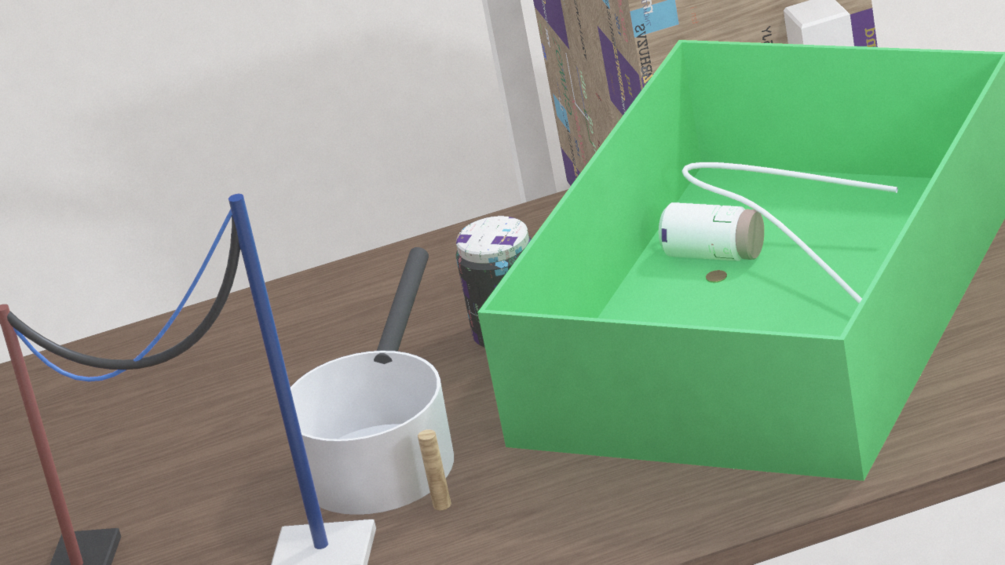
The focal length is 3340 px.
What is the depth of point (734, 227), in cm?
375.6
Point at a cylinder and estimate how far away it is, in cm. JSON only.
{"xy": [434, 469], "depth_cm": 344.3}
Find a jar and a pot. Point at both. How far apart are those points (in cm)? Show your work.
Jar: at (710, 231), depth ~ 376.3 cm
Pot: at (370, 410), depth ~ 361.3 cm
Gap in the image plane ~ 42.4 cm
Depth gap = 376.3 - 361.3 = 15.0 cm
Straight-line distance = sqrt(gap in the image plane**2 + depth gap**2) = sqrt(42.4**2 + 15.0**2) = 45.0 cm
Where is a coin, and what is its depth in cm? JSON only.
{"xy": [716, 276], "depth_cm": 376.7}
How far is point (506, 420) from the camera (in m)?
3.53
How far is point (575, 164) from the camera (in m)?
5.42
